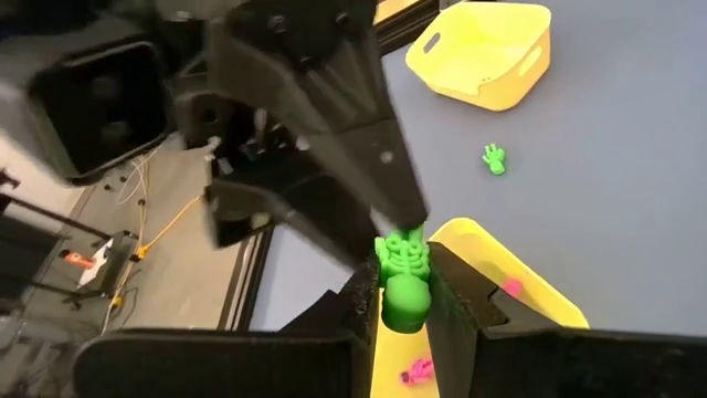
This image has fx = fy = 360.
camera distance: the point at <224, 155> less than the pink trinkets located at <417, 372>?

Yes

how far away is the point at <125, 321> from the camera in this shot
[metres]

2.428 metres

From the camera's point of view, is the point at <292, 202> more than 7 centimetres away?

Yes

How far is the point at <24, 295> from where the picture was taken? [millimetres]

2676 millimetres

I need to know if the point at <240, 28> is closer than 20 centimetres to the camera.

Yes

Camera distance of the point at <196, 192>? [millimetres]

2794 millimetres

